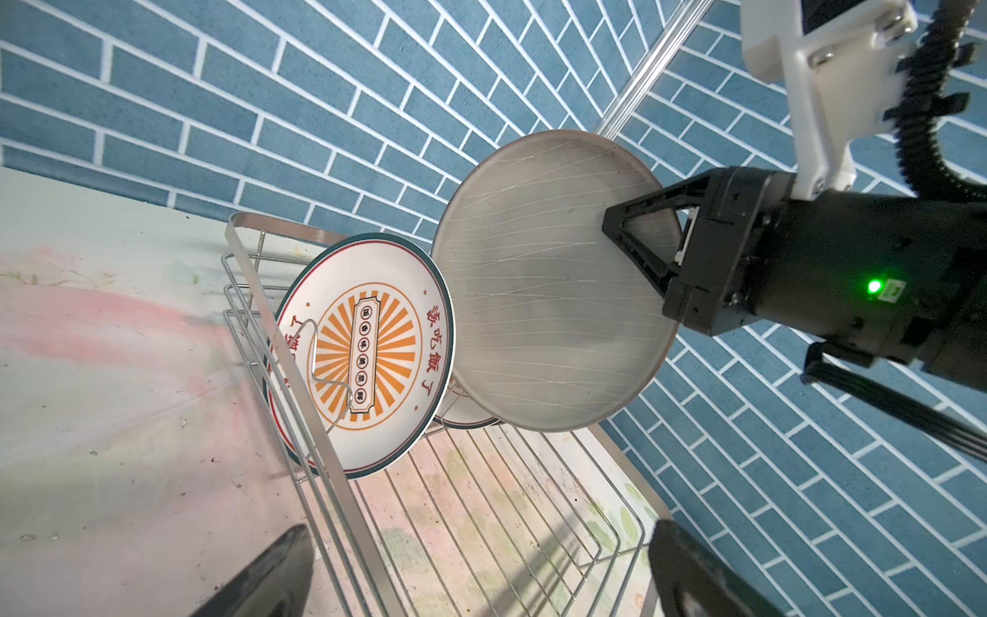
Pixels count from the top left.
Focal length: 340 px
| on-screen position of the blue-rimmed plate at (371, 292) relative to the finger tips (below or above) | above |
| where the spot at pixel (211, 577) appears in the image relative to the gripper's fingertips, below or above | below |
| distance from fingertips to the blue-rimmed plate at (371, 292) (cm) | 23.1 |
